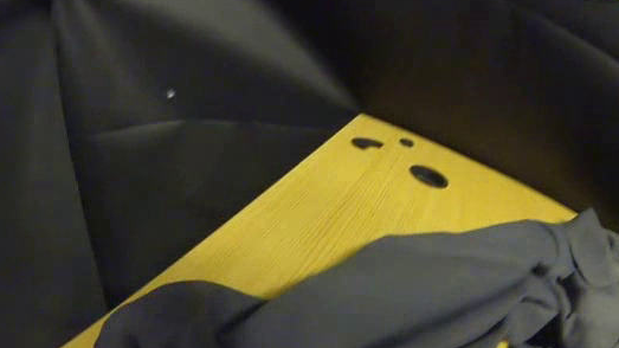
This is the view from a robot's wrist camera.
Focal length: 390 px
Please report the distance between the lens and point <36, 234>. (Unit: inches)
17.3
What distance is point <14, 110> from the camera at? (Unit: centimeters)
37.7
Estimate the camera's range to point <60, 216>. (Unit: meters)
0.462
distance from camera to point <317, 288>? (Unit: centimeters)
24.6
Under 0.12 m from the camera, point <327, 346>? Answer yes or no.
no
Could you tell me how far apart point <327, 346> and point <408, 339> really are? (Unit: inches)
2.3
